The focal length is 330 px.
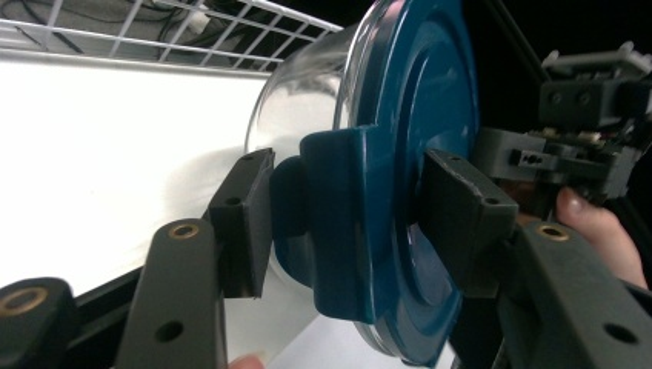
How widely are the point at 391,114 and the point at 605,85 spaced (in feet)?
0.62

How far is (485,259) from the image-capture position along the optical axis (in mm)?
82

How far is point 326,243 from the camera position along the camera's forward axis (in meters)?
0.10

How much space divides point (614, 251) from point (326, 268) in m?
0.24

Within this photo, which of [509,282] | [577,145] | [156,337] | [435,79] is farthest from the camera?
[577,145]

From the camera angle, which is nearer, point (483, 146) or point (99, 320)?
point (99, 320)

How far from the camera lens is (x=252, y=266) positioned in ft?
0.27

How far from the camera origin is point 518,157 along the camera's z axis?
0.17 metres

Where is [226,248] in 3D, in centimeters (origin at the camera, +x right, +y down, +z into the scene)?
(-2.4, 1.5, 7.9)

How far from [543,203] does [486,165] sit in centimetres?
7.4

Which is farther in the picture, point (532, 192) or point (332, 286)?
point (532, 192)

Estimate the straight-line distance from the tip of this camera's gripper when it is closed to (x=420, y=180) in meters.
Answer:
0.03

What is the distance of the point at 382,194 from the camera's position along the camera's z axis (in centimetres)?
9.9

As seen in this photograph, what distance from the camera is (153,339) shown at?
50 millimetres

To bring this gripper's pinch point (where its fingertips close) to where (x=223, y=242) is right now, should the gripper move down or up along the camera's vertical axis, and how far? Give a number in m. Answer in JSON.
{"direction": "down", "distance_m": 0.018}

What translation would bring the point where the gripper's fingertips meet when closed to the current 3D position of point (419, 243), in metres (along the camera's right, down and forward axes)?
(0.033, 0.029, 0.028)

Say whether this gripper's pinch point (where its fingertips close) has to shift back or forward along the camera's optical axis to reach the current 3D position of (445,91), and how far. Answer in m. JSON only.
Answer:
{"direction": "forward", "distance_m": 0.055}

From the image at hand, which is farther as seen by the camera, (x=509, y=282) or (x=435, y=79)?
(x=435, y=79)

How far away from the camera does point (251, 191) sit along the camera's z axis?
84 mm

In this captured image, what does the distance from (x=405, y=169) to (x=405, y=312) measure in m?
0.06

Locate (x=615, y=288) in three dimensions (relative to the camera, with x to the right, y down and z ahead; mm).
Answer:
(50, 18, 58)

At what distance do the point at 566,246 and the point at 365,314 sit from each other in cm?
5.5

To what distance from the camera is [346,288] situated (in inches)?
3.93

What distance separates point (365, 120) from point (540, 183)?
173 mm

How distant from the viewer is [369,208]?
0.09 meters

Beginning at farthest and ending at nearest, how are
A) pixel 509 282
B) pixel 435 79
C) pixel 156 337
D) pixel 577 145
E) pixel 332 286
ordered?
1. pixel 577 145
2. pixel 435 79
3. pixel 332 286
4. pixel 509 282
5. pixel 156 337

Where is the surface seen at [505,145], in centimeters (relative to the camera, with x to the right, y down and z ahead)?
(9.1, -2.0, 16.9)
